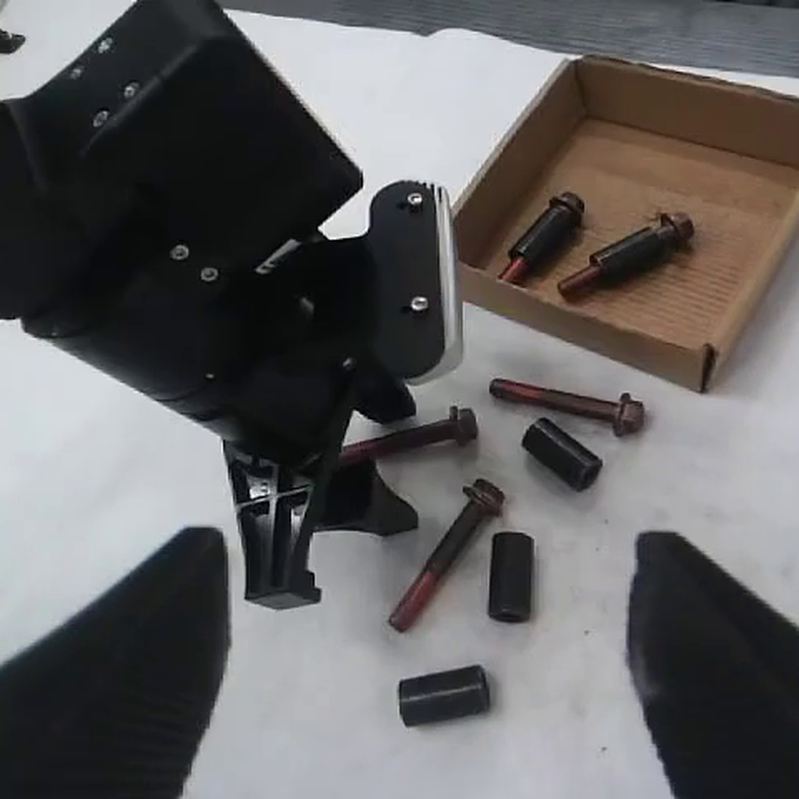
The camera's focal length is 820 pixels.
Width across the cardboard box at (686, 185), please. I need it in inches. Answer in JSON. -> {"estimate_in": 6.1}
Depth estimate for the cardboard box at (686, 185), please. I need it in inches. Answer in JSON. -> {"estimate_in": 17.5}
